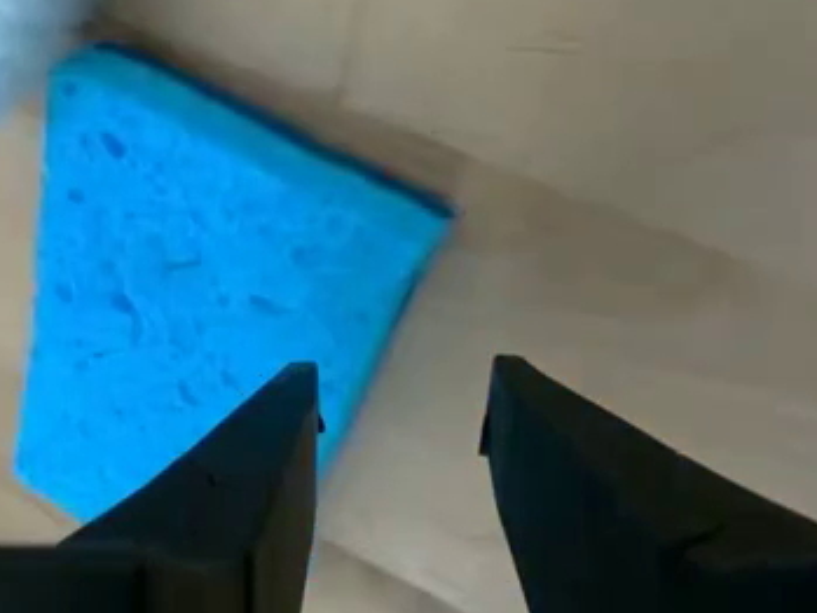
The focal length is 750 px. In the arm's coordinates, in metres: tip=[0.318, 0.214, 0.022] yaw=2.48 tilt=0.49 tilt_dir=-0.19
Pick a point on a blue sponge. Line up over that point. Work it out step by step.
Blue sponge: at (237, 251)
Going straight down, the gripper lands at: (442, 301)
Gap right in the image ≈ -0.029 m
Gap up in the image ≈ 0.013 m
Image right, in the arm's axes = (cos(yaw), sin(yaw)) = (cos(2.48), sin(2.48)) = (-0.789, 0.614)
Image up, in the arm's axes = (-sin(yaw), cos(yaw)) = (-0.614, -0.789)
Move = gap right · image right + gap up · image up = -0.029 · (-0.789, 0.614) + 0.013 · (-0.614, -0.789) = (0.015, -0.028) m
New position = tip + move = (0.318, 0.214) + (0.015, -0.028) = (0.333, 0.186) m
Length of the move = √(0.015² + (-0.028)²) = 0.032 m
Lined up to begin with (within 0.02 m)? 0.032 ≥ 0.02, so no
